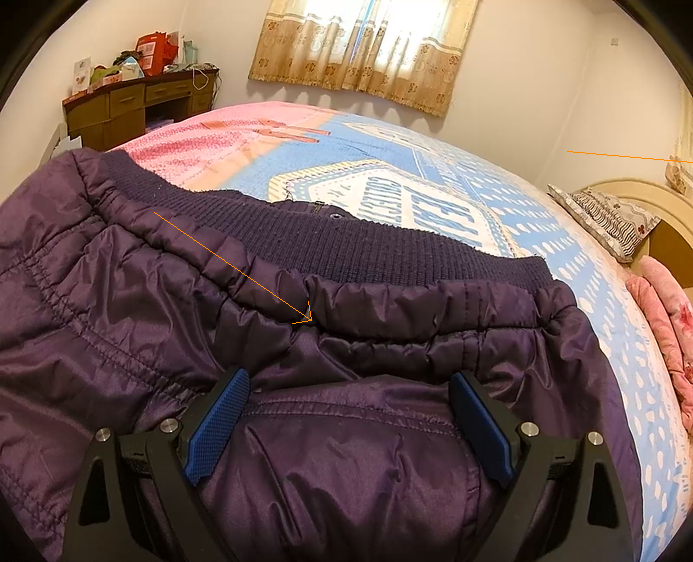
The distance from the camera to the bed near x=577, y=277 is 34.4 centimetres.
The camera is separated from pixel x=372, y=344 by 10.4 centimetres.
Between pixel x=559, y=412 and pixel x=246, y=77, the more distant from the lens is pixel x=246, y=77.
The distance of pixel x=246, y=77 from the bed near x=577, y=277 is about 229.6 centimetres.
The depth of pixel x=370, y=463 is 7.0 centimetres.
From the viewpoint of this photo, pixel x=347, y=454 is 7.2 centimetres away.
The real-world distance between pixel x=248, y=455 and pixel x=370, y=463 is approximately 3.8 centimetres.
